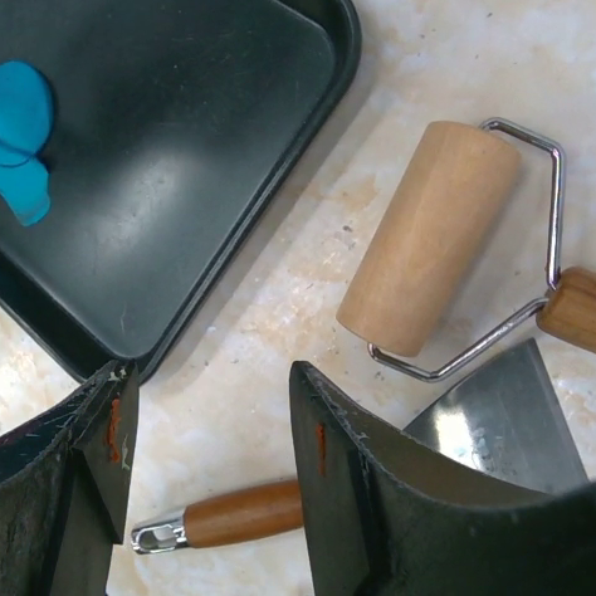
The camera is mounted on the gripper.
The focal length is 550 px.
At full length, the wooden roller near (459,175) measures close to 9.3 centimetres.
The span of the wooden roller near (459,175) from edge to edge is 4.0 centimetres.
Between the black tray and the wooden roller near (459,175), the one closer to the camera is the wooden roller.
